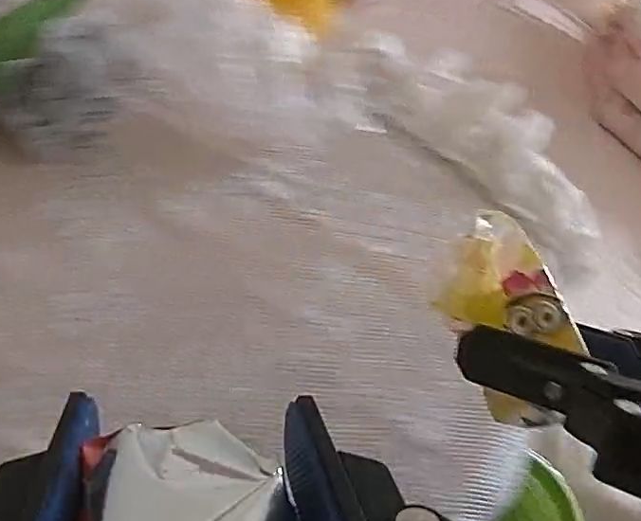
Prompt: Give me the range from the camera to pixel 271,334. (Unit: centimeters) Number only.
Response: 25.5

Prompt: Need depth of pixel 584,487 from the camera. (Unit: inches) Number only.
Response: 26.4

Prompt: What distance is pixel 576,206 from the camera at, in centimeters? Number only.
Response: 39.4

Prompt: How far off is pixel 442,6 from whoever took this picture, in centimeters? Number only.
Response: 123.1

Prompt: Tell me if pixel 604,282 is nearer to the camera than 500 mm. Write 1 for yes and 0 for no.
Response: 0

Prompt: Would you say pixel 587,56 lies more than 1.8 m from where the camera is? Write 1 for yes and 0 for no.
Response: 0

